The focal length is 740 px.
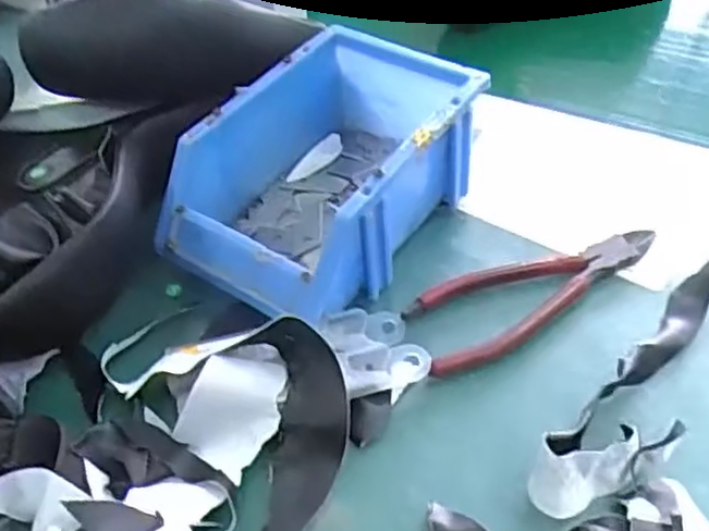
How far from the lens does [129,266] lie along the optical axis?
0.414 metres

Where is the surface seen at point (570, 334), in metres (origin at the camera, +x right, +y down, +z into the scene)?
(0.117, 0.037, 0.402)

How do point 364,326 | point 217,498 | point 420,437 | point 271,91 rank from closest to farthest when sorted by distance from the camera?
point 217,498
point 420,437
point 364,326
point 271,91

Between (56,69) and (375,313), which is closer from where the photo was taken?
(375,313)

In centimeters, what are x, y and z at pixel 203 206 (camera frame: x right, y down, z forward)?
(-8.9, -3.5, 43.6)

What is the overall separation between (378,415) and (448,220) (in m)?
0.150

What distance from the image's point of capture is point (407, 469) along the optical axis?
351mm

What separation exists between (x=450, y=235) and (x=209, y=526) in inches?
8.91

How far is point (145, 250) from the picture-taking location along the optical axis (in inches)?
16.66

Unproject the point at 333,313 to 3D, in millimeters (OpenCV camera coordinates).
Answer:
(-11, 27, 408)

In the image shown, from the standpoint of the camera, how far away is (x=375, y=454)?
0.355m

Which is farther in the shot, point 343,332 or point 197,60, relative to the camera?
point 197,60

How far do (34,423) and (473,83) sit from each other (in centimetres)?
29.4

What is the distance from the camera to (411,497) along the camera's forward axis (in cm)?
34.1

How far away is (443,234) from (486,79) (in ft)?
0.313

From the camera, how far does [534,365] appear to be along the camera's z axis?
39.0 cm

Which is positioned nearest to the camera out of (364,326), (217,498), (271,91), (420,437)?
(217,498)

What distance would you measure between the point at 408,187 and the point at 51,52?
0.229 metres

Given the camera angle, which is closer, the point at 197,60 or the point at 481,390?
the point at 481,390

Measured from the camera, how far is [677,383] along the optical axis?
0.375 metres

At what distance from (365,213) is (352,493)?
0.134 meters

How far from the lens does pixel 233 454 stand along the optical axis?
352 mm

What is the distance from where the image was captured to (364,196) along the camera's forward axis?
0.371 meters
